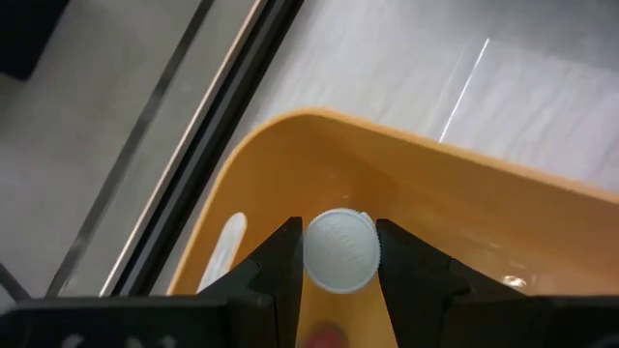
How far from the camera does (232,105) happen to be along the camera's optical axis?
0.216 meters

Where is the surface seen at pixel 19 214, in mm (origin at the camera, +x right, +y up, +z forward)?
(-1554, -197, 1645)

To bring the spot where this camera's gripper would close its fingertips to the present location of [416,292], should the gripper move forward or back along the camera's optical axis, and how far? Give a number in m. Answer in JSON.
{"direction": "back", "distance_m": 0.036}

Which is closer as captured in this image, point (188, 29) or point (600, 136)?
point (600, 136)

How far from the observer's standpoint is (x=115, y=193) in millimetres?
1461

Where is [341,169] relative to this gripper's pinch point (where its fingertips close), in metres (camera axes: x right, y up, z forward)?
(0.004, 0.023, 0.038)

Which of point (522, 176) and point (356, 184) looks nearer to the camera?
point (522, 176)

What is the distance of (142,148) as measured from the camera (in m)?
1.466

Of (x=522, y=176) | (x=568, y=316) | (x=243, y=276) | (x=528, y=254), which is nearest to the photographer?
(x=568, y=316)

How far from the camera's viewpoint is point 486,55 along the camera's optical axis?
0.582ft

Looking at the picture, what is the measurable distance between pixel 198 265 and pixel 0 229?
2.249 metres

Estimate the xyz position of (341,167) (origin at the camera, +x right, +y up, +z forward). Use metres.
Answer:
(0.014, 0.004, 0.146)

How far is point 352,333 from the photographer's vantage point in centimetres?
16.9

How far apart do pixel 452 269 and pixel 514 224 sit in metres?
0.078

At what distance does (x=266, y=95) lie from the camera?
0.221 meters

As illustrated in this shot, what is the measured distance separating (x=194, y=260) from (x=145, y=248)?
11.0 centimetres

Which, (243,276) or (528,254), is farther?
(528,254)

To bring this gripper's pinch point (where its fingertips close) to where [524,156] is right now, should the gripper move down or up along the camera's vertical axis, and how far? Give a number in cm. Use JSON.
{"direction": "up", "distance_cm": 3.0}

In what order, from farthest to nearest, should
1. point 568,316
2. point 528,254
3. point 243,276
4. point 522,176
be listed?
1. point 528,254
2. point 522,176
3. point 243,276
4. point 568,316

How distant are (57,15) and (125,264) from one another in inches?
95.78

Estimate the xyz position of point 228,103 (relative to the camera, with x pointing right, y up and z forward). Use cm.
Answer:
(-5.7, 5.0, 21.4)

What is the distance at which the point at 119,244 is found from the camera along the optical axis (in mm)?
1388

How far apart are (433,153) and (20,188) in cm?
227.7

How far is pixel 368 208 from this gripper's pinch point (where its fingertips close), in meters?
0.068

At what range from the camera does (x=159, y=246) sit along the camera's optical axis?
0.691 ft

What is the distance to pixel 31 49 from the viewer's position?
72.31 inches

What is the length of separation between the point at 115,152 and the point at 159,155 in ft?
0.920
